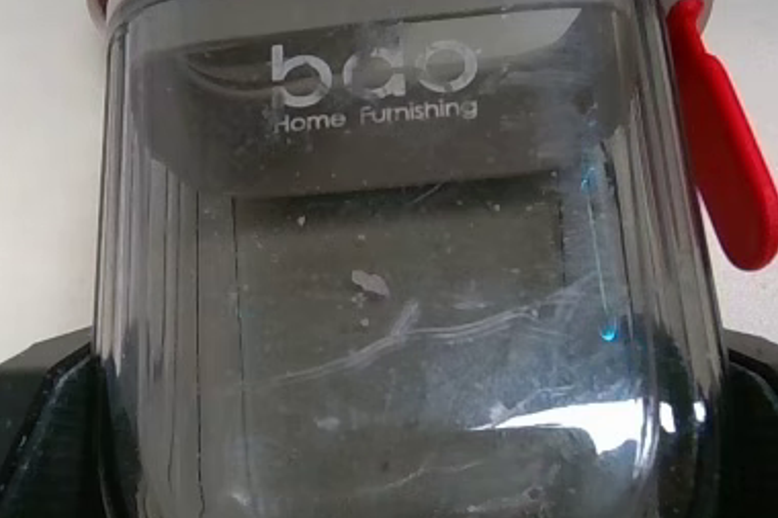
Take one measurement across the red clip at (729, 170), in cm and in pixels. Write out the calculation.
Real size ≈ 3.1 cm
Edge pixels: (668, 18), (767, 262)
Size in pixels = √((767 − 668)² + (262 − 18)²) = 263 px
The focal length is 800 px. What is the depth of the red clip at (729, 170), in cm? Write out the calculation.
Depth = focal length × real size ÷ size in pixels = 800 × 3.1 ÷ 263 = 9.4 cm
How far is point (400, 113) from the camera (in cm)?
8.8
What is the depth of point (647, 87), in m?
0.085
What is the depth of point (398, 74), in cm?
8.7
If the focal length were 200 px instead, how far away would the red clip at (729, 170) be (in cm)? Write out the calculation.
Depth = focal length × real size ÷ size in pixels = 200 × 3.1 ÷ 263 = 2.4 cm
